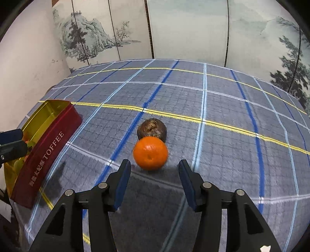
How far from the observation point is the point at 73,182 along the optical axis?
0.129 m

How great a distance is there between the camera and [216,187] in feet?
0.227

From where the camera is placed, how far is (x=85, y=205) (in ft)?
0.195

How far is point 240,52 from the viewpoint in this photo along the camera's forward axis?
1.469 ft

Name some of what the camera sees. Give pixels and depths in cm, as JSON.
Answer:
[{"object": "checked cloth", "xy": [223, 108], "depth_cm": 19.5}]

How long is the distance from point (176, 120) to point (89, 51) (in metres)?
1.443

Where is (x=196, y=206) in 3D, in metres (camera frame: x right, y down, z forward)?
(0.027, 0.048, 0.061)

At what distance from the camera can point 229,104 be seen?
0.202 meters

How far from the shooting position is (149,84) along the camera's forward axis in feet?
0.910

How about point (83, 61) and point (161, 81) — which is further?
point (83, 61)

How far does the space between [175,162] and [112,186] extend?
0.282ft

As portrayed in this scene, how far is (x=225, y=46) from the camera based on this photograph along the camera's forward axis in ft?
1.573

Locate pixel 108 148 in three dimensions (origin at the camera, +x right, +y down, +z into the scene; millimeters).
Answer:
(-66, 25, 163)

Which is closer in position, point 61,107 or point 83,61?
point 61,107

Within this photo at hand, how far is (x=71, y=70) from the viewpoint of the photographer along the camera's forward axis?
1.298 m

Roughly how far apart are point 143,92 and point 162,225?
243 mm

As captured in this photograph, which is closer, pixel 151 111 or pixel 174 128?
pixel 174 128

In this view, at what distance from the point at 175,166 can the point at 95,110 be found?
198 millimetres
